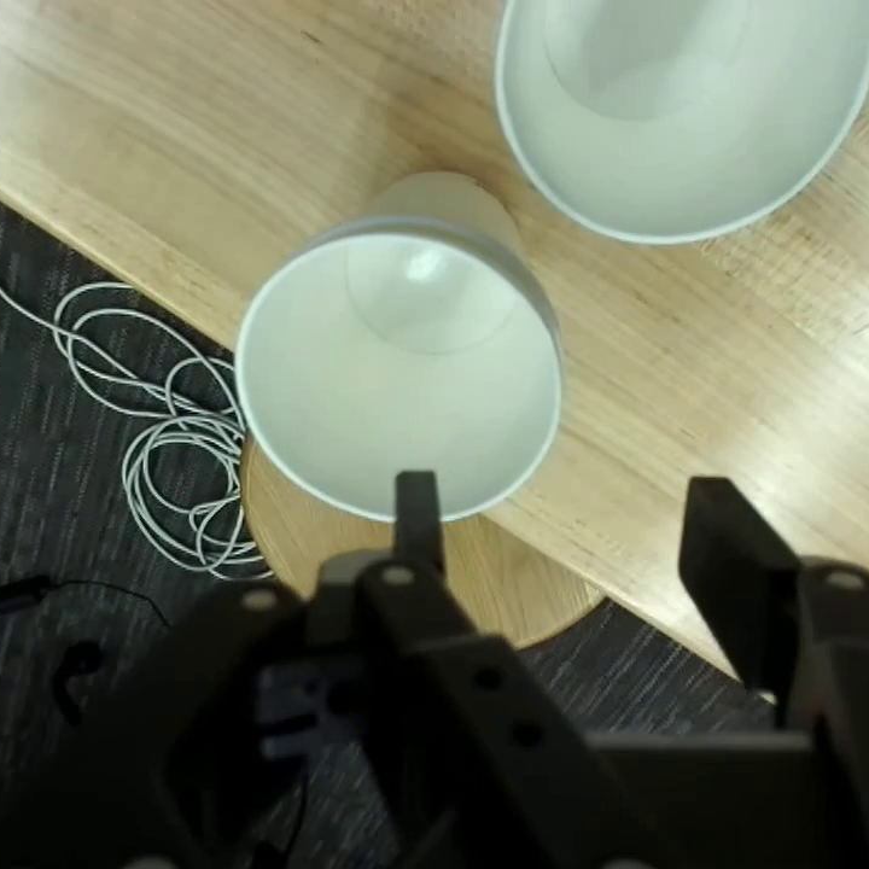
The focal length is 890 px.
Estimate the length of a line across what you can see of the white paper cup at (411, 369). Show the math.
Actual span: about 7.7 cm
Edges: (319, 236), (501, 499)
Span in pixels = sqrt((501 - 319)^2 + (499 - 236)^2) = 320 px
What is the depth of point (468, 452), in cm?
23.4
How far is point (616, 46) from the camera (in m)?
0.257
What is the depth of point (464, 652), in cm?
9.9
